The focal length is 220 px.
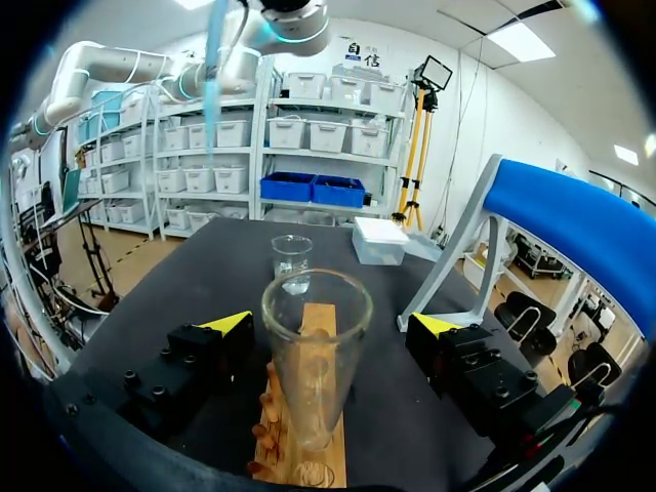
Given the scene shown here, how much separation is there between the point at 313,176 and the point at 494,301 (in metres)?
2.173

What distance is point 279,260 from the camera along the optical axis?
325 mm

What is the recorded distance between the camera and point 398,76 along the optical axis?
68.47 inches

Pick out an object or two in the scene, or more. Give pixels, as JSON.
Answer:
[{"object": "test tube", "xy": [311, 378]}]

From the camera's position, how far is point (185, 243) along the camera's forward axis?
0.449 metres

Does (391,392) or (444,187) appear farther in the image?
(444,187)

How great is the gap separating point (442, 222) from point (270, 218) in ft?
6.497

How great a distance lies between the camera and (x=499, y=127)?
1.910 meters

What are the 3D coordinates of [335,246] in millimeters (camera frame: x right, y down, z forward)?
(8, 17, 534)

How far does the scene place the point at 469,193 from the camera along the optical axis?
229.1cm

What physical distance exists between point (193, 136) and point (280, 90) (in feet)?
3.030

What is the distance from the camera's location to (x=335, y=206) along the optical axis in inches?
67.45

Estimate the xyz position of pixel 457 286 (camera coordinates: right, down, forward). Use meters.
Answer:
(0.278, 0.104, 0.415)

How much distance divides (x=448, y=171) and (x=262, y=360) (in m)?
2.587

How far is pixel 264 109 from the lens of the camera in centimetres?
143.5

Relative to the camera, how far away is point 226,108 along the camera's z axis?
4.912ft

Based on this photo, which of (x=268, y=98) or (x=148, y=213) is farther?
(x=148, y=213)

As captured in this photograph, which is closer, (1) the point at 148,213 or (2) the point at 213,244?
(2) the point at 213,244
